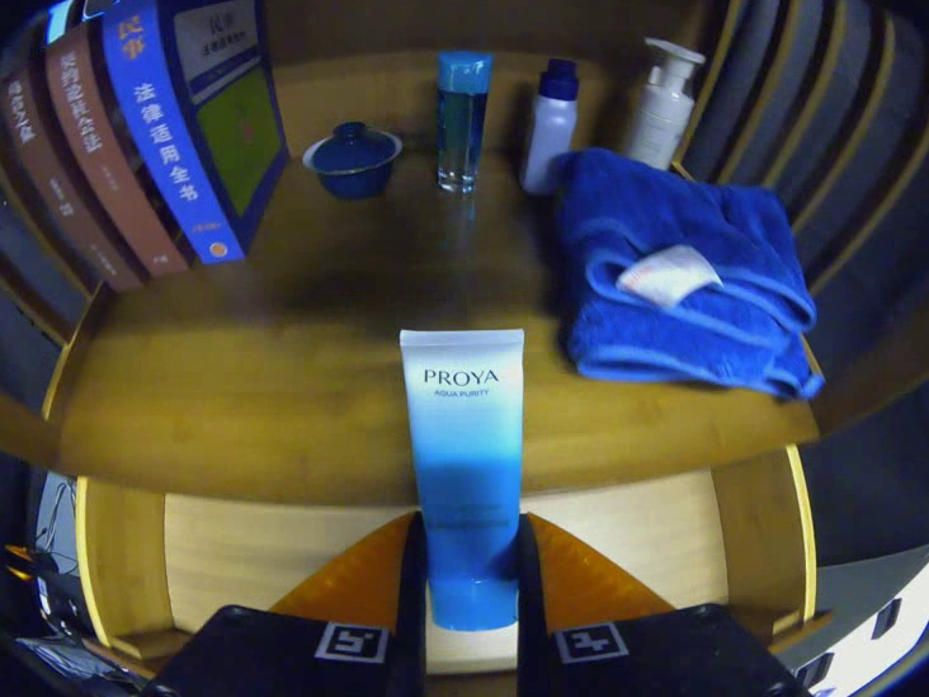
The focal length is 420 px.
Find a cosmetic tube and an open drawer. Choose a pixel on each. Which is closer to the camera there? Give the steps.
Cosmetic tube: pixel (465, 456), depth ≈ 11.6 cm
Open drawer: pixel (289, 545), depth ≈ 26.6 cm
Comparison: 11.6 < 26.6
Answer: cosmetic tube
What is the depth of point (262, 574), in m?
0.250
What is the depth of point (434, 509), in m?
0.120
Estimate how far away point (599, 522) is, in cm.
29.0
